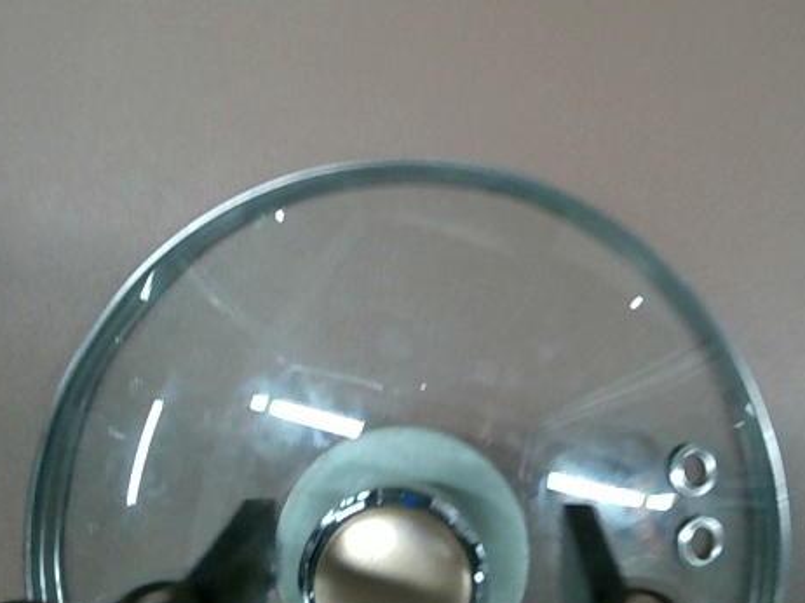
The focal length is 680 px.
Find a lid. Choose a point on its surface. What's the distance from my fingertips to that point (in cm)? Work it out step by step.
Where the fingertips would meet: pixel (417, 555), depth ~ 16.4 cm
Lid: pixel (375, 340), depth ~ 22.4 cm
Forward = object depth - fingertip depth = 22.4 - 16.4 = 6.0 cm
Right of the fingertips ~ -1.8 cm
Down from the fingertips ~ -4.9 cm
Straight-line distance = sqrt(forward**2 + right**2 + down**2) = sqrt(6.0**2 + (-1.8)**2 + (-4.9)**2) = 8.0 cm
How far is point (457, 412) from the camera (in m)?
0.222
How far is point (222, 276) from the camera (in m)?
0.225
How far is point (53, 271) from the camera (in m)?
0.226
